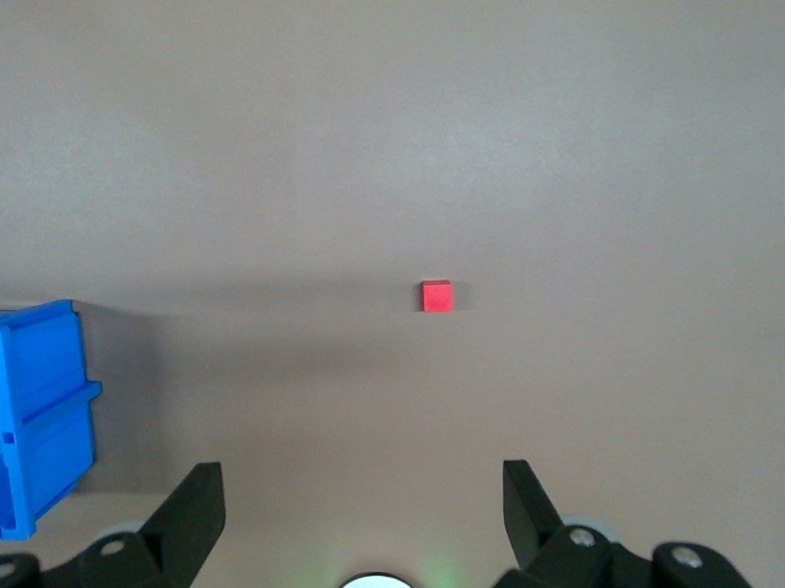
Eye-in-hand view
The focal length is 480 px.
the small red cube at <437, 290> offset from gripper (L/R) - Right by 67 mm.
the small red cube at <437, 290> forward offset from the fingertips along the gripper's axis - 432 mm.
